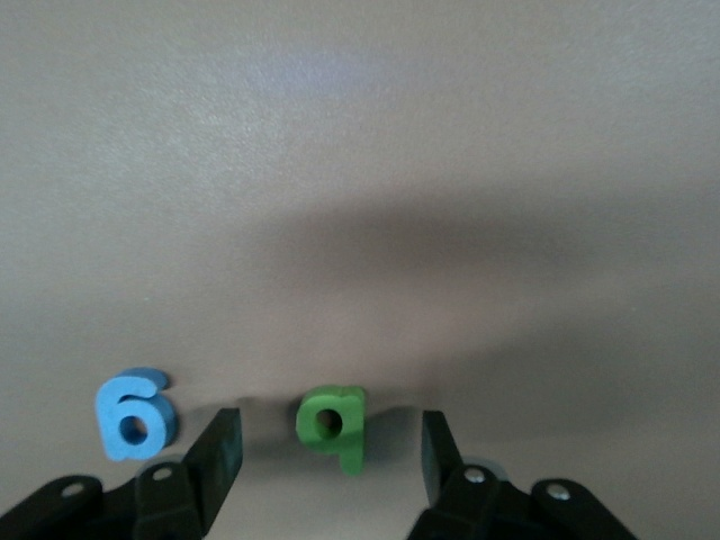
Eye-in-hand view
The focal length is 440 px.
How far does the camera sit from the point at (570,280)?
[A] 15.2 centimetres
[B] 7.7 centimetres
Answer:
A
Measure the straight-line distance from the point at (306,440) to the point at (61,116).
[A] 33.4 centimetres
[B] 21.4 centimetres
[C] 13.8 centimetres
[D] 52.0 centimetres
Answer:
C
the depth at the point at (61,116)?
[A] 14.3 centimetres
[B] 30.4 centimetres
[C] 3.2 centimetres
[D] 6.7 centimetres
Answer:
A
How far do you reckon the point at (471,395) is from the point at (100,159)?
[A] 26.1 centimetres
[B] 15.4 centimetres
Answer:
B
Along the viewing direction, how far away is the point at (100,159)?
[A] 152.4 centimetres
[B] 14.5 centimetres
[C] 69.6 centimetres
[D] 31.8 centimetres
Answer:
B
